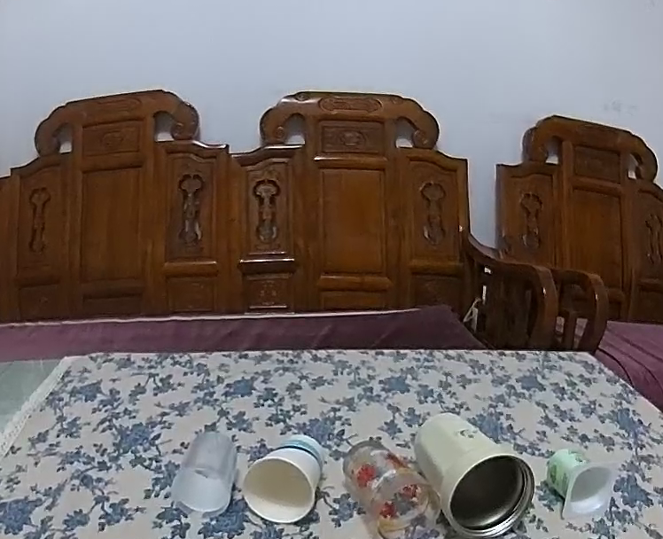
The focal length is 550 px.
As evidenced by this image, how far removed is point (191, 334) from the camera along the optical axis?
4.479ft

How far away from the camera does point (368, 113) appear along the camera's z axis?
1.606m

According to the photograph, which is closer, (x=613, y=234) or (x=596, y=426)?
(x=596, y=426)

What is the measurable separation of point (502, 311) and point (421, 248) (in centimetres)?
39.5

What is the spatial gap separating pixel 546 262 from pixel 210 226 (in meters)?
1.038

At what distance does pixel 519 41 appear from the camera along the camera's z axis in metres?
1.622

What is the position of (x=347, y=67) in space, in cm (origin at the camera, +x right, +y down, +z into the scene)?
(5.5, -62.8, 160.4)

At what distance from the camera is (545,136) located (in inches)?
64.83

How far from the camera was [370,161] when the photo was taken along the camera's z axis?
5.297 feet

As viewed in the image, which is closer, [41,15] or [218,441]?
[218,441]

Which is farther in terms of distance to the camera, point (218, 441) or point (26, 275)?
point (26, 275)

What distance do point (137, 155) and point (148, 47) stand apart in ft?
1.170

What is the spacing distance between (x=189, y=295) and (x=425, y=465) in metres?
1.158

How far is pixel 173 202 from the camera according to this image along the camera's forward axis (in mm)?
1566

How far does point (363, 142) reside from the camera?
161.4 cm

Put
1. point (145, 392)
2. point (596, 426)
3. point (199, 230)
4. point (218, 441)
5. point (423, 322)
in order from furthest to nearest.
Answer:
point (199, 230) → point (423, 322) → point (145, 392) → point (596, 426) → point (218, 441)

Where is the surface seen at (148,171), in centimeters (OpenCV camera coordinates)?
(-53.6, -31.2, 156.1)

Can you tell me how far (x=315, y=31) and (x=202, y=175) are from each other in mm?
566

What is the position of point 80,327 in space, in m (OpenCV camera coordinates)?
(-0.701, 0.137, 1.410)

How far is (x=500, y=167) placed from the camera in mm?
1657

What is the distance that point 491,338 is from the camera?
1.347 m

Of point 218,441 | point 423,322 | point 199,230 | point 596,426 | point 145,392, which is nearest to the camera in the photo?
point 218,441

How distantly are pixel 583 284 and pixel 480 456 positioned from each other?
79.7 centimetres
